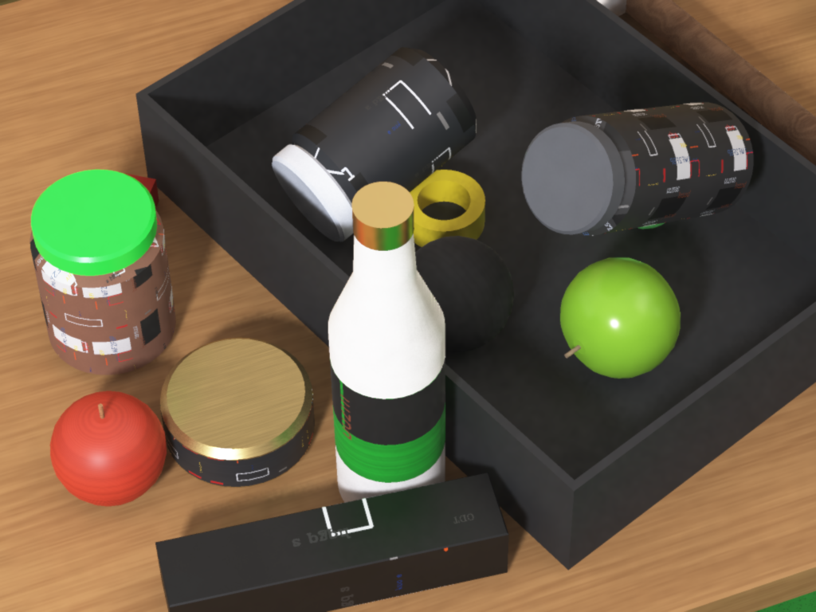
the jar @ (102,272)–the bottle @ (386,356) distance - 0.2 metres
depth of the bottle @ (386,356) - 1.2 metres
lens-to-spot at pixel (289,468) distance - 1.3 metres
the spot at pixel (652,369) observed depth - 1.4 metres
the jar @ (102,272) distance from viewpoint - 1.3 metres
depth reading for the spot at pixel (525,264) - 1.4 metres
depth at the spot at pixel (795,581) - 1.3 metres
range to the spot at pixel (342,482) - 1.3 metres
